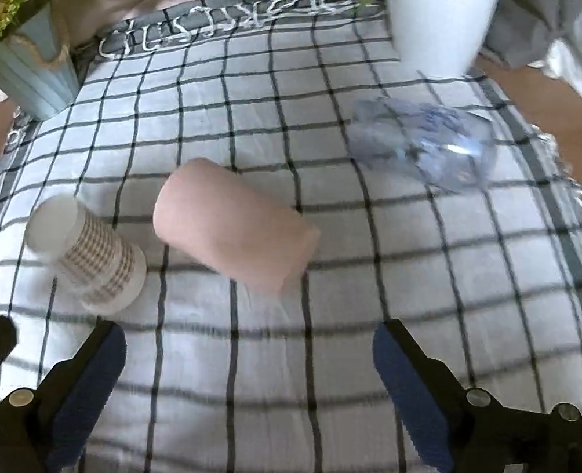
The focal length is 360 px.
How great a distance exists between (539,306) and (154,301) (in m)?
0.315

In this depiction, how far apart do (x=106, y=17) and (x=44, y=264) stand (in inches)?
18.04

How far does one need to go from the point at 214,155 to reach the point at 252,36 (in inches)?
9.29

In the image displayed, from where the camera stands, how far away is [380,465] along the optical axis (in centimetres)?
19.6

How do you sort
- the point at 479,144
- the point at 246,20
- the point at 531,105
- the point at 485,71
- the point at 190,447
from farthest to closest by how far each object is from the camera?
the point at 246,20 → the point at 485,71 → the point at 531,105 → the point at 479,144 → the point at 190,447

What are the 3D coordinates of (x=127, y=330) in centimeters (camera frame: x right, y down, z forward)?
(-12.9, 7.6, 25.7)

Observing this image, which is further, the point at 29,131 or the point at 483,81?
the point at 29,131

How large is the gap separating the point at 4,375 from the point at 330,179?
36.2cm

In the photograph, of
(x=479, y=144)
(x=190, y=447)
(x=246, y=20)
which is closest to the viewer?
(x=190, y=447)

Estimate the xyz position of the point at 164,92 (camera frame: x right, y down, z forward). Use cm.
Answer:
(-15.7, -18.4, 40.6)

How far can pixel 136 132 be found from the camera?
0.377 metres

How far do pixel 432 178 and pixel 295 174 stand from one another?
121mm

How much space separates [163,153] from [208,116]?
68mm

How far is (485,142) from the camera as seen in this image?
0.799 ft

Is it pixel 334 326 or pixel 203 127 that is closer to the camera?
pixel 334 326

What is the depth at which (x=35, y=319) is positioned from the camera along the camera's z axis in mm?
264

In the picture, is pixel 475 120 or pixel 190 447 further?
pixel 475 120

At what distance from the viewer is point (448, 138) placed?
24.8cm

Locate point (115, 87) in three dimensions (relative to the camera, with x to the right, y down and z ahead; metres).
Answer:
(-0.247, -0.215, 0.434)

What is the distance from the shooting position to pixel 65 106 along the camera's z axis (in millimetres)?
430

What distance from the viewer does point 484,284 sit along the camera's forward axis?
0.827 feet

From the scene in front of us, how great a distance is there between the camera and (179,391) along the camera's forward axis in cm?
23.2

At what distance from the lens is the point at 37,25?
30.7 centimetres
